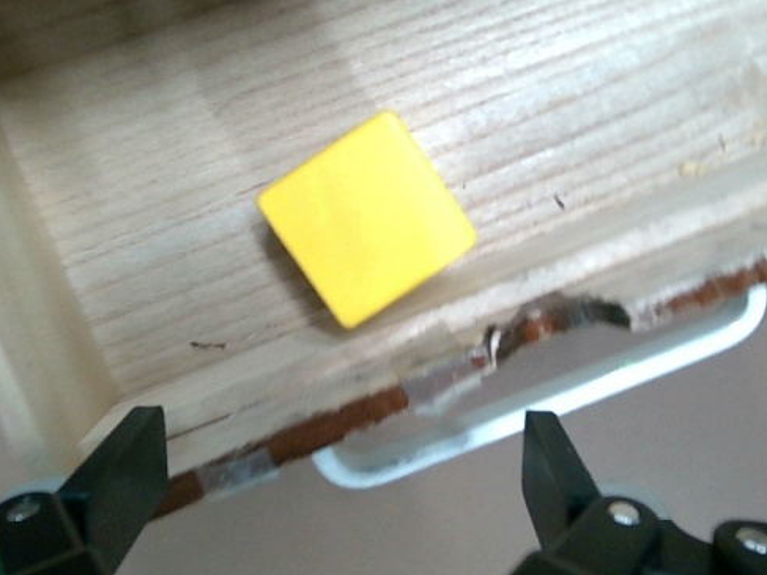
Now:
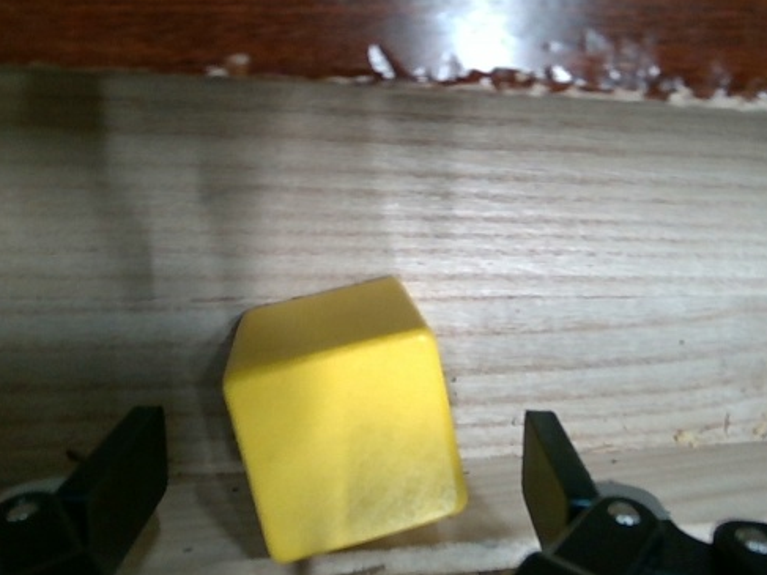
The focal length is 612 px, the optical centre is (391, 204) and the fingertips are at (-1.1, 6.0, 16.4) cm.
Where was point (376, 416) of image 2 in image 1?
[376, 188]
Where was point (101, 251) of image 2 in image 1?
[159, 181]
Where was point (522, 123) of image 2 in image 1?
out of view
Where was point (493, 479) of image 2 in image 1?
[524, 248]
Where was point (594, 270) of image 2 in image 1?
[543, 54]
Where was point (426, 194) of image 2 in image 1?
[379, 46]
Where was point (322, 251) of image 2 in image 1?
[317, 121]
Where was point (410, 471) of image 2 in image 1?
[420, 224]
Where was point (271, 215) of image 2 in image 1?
[269, 107]
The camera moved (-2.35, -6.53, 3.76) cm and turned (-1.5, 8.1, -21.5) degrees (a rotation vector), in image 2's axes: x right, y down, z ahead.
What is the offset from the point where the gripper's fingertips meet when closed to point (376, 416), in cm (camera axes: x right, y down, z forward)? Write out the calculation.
Same point in image 1: (376, 188)
Lens distortion: small
With the camera's turn undone = (376, 188) rotated by (1.5, -8.1, 21.5) degrees = (301, 151)
Parallax in y = 151 - 416 = -265 px
Pixels from centre = 151 - 204 = -53 px
Depth = (focal length * move down - pixels from centre * move ahead) / parallax = (612 * (-6.53) - (-53) * 3.76) / (-265) = (-3996.36 - (-199.28)) / (-265) = -3797.08 / (-265) = 14.3 cm
Right of the camera = (x - centre x) * depth / focal length = (376 - 391) * 14.3 / 612 = -0.4 cm
Down from the camera = (y - centre y) * depth / focal length = (416 - 204) * 14.3 / 612 = 5.0 cm
From the fingertips = (right, down, depth) - fingertips = (-0.4, 5.0, 14.3) - (-1.1, 6.0, 16.4) = (0.7, -1.0, -2.1) cm
Between the fingers? maybe
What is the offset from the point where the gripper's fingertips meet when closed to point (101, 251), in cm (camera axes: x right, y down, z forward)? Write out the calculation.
Same point in image 1: (159, 181)
Lens distortion: small
With the camera's turn undone = (159, 181) rotated by (1.5, -8.1, 21.5) degrees = (85, 57)
Parallax in y = 57 - 251 = -194 px
Pixels from centre = 57 - 204 = -147 px
Depth = (focal length * move down - pixels from centre * move ahead) / parallax = (612 * (-6.53) - (-147) * 3.76) / (-194) = (-3996.36 - (-552.72)) / (-194) = -3443.64 / (-194) = 17.8 cm
Right of the camera = (x - centre x) * depth / focal length = (101 - 391) * 17.8 / 612 = -8.4 cm
Down from the camera = (y - centre y) * depth / focal length = (251 - 204) * 17.8 / 612 = 1.4 cm
From the fingertips = (right, down, depth) - fingertips = (-8.4, 1.4, 17.8) - (-1.1, 6.0, 16.4) = (-7.3, -4.6, 1.4) cm
Between the fingers? no
